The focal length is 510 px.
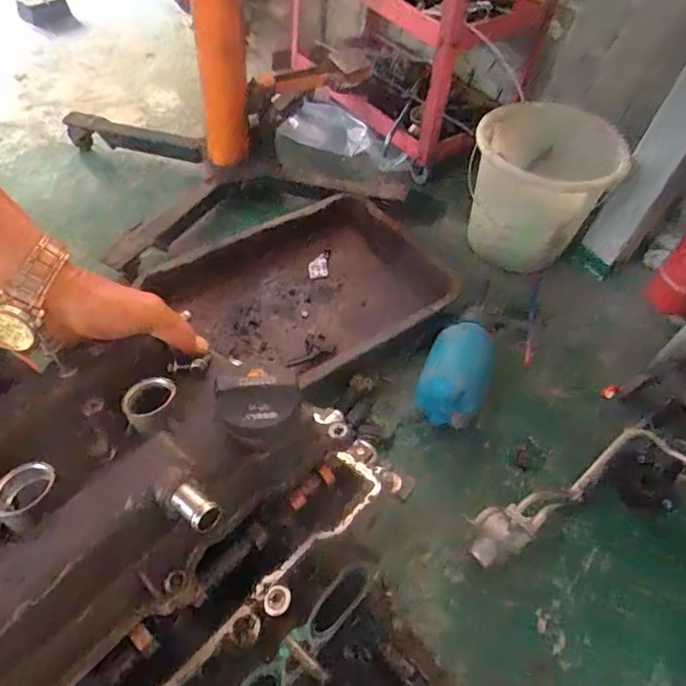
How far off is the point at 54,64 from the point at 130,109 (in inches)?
14.70

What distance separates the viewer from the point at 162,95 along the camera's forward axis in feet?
5.29

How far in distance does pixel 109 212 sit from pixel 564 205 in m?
1.15

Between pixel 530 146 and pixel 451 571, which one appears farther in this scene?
pixel 530 146

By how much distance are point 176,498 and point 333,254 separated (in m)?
1.03

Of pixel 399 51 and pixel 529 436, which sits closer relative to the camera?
pixel 529 436

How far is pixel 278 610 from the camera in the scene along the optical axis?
0.33 m

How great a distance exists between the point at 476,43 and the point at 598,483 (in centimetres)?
109.3

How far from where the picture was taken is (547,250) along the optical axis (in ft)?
4.17

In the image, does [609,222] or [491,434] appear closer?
[491,434]

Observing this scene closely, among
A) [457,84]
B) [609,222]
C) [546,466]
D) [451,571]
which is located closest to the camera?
[451,571]

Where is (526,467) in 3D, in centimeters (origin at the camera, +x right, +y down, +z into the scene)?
(33.5, 22.8, 92.8)

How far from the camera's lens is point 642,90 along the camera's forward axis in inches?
48.83

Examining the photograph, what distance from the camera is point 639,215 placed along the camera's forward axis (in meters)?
1.24

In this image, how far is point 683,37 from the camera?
1.07 meters

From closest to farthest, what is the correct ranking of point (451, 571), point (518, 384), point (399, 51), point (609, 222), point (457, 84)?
point (451, 571) < point (518, 384) < point (609, 222) < point (457, 84) < point (399, 51)

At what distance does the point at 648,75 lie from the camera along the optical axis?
46.75 inches

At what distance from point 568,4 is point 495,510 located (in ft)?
3.78

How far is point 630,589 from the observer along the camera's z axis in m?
0.83

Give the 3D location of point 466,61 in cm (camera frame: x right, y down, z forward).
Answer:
(33.5, -76.4, 137.4)

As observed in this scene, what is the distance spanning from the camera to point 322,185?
133.7 centimetres

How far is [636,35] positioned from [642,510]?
101.3cm

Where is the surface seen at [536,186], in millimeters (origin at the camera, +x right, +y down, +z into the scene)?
(415, -336, 1089)
